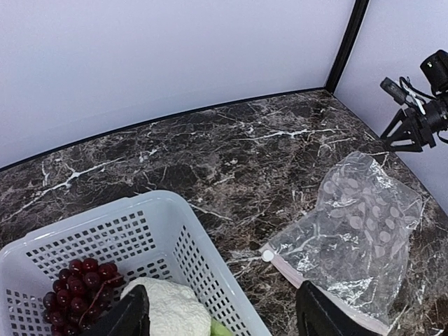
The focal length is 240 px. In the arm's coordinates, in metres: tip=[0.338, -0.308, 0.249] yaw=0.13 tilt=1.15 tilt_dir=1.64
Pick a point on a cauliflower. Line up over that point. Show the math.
Cauliflower: pixel (178, 314)
Where the gripper would land: (203, 325)
Offset right in the image ≈ -0.026 m
Offset up in the image ≈ 0.010 m
Image right, in the arm's axes = (cos(yaw), sin(yaw)) = (cos(0.13), sin(0.13)) = (0.992, 0.130)
Image up, in the arm's axes = (-sin(yaw), cos(yaw)) = (-0.130, 0.992)
Move = offset right * image right + offset up * image up = -0.026 * (0.992, 0.130) + 0.010 * (-0.130, 0.992) = (-0.027, 0.007) m
Goal = tip + move = (0.338, -0.308) + (-0.027, 0.007) = (0.311, -0.301) m
Length of the move = sqrt((-0.027)^2 + 0.007^2) = 0.028 m
Lined up to begin with (within 0.02 m)? 0.028 >= 0.02, so no
